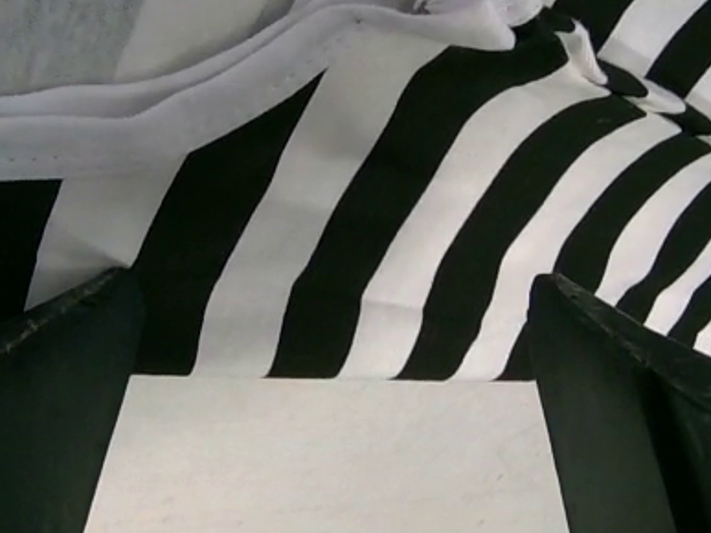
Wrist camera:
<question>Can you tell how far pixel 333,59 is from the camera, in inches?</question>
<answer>roughly 5.1 in</answer>
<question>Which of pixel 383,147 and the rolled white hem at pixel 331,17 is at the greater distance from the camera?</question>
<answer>pixel 383,147</answer>
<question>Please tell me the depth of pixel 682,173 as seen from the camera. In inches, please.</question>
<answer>roughly 8.0 in</answer>
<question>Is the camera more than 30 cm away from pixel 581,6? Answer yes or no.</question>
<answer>no</answer>
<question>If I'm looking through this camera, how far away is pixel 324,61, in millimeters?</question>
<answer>roughly 129 mm</answer>
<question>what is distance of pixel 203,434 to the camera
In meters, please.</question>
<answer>roughly 0.200 m</answer>
